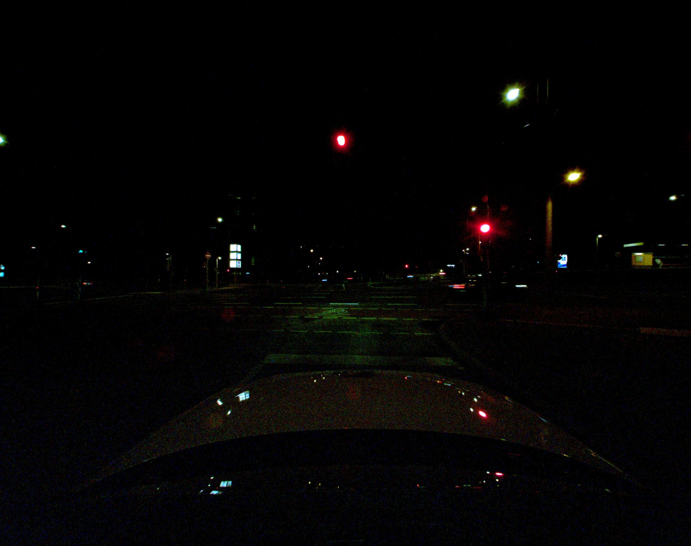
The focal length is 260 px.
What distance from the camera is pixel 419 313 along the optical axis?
10.1 m

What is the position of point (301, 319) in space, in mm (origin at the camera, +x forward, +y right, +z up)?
(8797, -1646, -1616)

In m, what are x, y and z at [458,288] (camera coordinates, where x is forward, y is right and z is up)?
(14.54, 6.06, -0.96)

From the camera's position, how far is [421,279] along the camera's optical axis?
32.6 meters

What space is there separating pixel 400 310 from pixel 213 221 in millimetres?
61232

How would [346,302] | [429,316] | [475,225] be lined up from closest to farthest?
[429,316]
[346,302]
[475,225]

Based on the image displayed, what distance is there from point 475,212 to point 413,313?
46303 millimetres

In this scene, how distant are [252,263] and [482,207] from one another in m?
57.2

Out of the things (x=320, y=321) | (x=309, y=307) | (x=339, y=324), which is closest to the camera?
(x=339, y=324)

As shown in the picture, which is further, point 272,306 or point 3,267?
point 3,267

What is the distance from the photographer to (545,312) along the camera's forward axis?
910 cm

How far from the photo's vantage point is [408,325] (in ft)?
25.5

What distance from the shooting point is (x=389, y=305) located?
42.0ft

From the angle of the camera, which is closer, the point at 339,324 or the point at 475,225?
the point at 339,324

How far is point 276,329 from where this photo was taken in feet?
23.4

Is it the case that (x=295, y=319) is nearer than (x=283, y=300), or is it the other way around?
(x=295, y=319)

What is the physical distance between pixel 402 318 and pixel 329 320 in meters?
2.55

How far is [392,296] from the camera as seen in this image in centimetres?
1707

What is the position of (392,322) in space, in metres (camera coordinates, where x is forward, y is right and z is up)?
(8.30, 1.34, -1.62)

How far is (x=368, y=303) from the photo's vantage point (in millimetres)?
13410

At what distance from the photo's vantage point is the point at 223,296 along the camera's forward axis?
20857mm

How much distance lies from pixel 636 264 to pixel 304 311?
42700mm

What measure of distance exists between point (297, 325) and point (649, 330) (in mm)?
8719
